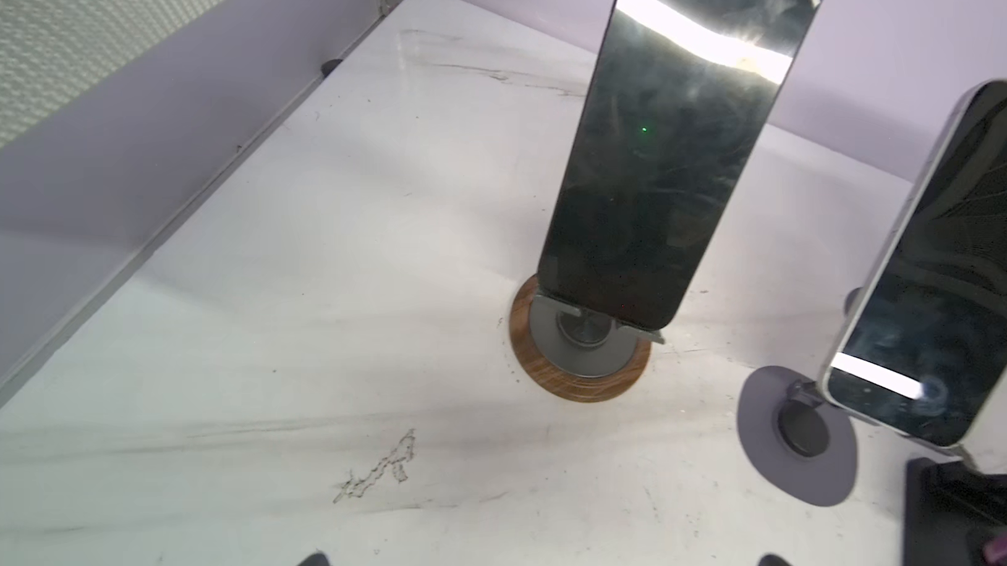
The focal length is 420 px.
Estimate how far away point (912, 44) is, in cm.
36.9
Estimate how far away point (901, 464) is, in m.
0.275
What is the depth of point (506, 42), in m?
0.403
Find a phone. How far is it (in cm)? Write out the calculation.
Position in the image: (700, 41)
Edges: (589, 90), (745, 162)
Apparent size = √((745 − 589)² + (162 − 90)²) = 172 px
Actual size ≈ 7.0 cm
Distance = focal length × actual size / apparent size = 420 × 7.0 / 172 = 17.1 cm
